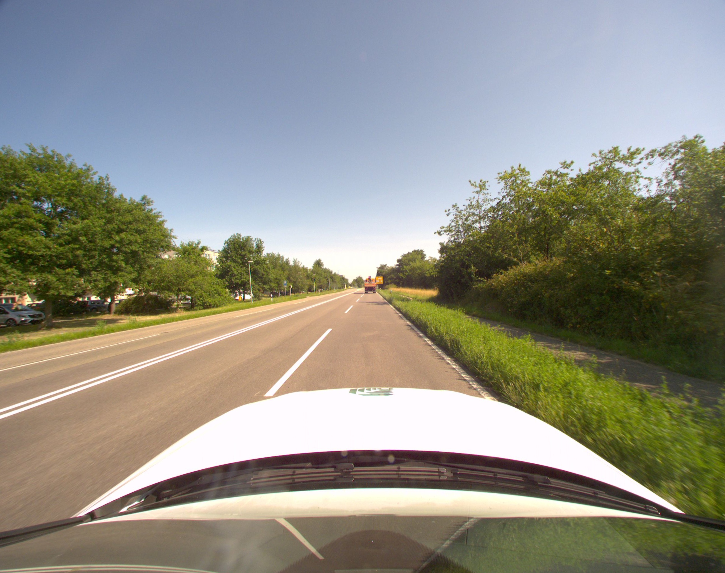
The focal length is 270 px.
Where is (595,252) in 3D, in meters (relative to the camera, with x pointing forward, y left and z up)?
(8.21, -6.88, 0.97)

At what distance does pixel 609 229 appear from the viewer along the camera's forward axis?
818cm

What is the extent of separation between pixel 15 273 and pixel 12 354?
396 inches

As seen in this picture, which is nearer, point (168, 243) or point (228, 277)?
point (168, 243)

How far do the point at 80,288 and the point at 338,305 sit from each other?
15.8 metres

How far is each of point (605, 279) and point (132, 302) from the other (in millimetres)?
37733

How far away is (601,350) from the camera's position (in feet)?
21.0

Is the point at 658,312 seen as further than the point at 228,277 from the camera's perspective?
No

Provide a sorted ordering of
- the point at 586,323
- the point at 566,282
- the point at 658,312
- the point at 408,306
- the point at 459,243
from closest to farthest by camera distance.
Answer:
the point at 658,312, the point at 586,323, the point at 566,282, the point at 408,306, the point at 459,243

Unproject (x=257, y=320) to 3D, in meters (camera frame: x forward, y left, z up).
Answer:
(13.26, 5.36, -1.70)

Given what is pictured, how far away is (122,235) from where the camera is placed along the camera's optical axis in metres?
16.4

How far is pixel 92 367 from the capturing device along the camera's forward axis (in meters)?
5.51

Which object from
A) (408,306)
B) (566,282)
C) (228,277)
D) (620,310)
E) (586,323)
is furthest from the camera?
(228,277)

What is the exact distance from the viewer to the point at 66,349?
8.10m

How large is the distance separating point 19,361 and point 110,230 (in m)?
13.7

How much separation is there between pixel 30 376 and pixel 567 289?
13033 millimetres

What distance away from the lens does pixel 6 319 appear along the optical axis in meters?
21.6

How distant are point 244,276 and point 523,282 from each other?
36.3 metres

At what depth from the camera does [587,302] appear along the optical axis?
27.0 ft

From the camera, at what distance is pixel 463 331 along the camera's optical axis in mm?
6192

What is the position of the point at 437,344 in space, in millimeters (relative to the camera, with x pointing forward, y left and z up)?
(6985, -1811, -1515)

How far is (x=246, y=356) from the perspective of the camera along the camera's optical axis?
19.9 ft

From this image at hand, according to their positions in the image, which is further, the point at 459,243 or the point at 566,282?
the point at 459,243
